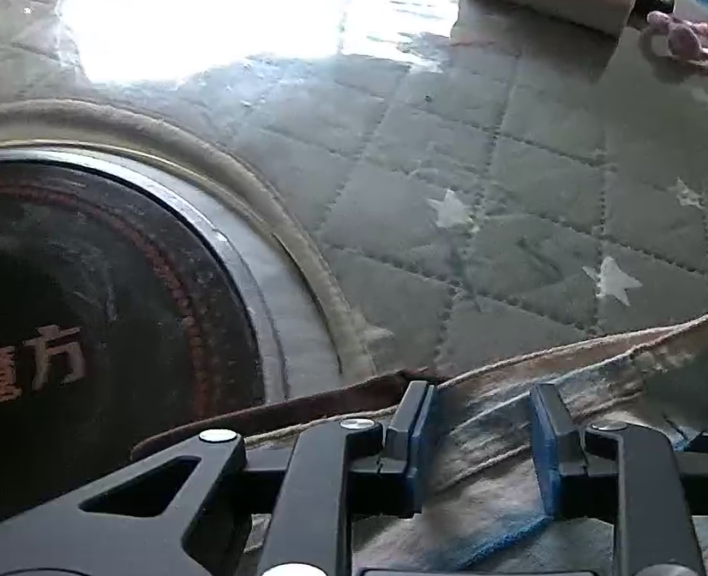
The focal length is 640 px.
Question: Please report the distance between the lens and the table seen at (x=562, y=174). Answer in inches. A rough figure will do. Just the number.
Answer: 11

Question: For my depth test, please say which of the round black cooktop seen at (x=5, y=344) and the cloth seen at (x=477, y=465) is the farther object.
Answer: round black cooktop

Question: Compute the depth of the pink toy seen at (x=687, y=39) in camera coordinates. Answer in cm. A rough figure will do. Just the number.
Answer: 39

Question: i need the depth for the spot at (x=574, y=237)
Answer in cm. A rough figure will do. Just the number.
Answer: 25

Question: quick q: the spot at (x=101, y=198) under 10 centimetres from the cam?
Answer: no

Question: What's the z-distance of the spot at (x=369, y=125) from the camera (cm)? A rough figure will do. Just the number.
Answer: 29

